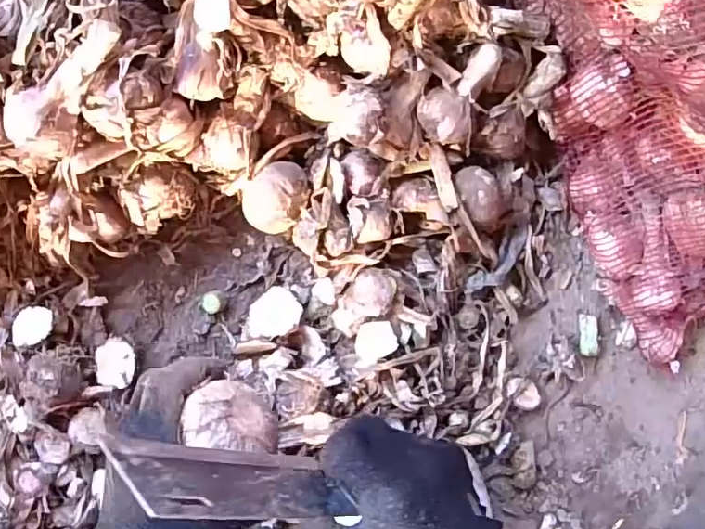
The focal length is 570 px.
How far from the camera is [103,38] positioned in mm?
320

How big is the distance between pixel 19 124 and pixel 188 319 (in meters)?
0.223

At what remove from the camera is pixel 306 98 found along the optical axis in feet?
1.493

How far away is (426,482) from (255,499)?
82 mm

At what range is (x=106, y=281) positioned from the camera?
1.541 ft

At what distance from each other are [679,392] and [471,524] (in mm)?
399

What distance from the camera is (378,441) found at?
277 mm

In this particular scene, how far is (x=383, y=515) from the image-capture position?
0.807 ft

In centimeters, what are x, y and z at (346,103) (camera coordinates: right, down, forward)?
(-0.1, -11.8, 41.1)

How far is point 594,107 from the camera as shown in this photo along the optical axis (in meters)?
0.433

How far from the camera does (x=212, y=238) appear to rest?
478 millimetres

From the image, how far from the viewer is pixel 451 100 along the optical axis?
1.422 ft

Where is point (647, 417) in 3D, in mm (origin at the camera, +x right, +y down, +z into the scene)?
(320, 146, 530)

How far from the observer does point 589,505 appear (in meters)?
0.514

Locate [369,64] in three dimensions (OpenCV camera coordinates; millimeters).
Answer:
(19, -153, 421)
